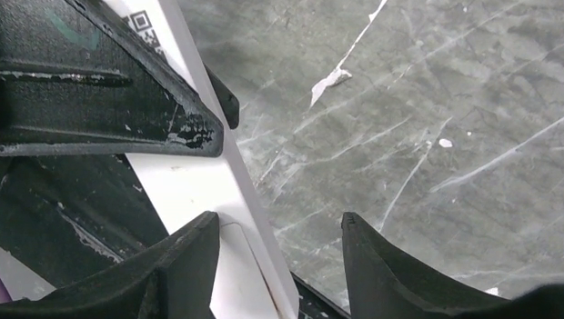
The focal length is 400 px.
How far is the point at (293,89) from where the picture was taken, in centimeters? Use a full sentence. Measured from the camera, the point at (293,89) is 26.2 cm away.
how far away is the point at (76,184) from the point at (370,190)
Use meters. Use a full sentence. distance from the point at (370,190) to the point at (76,184) is roughly 0.215 m
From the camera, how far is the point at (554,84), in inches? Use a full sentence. Looking through the camera, the point at (554,84) is about 9.2 in away.
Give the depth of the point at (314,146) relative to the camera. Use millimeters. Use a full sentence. The distance between the lens and the point at (314,146) is 264 mm.
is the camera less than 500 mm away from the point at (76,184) yep
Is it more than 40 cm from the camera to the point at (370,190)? nope
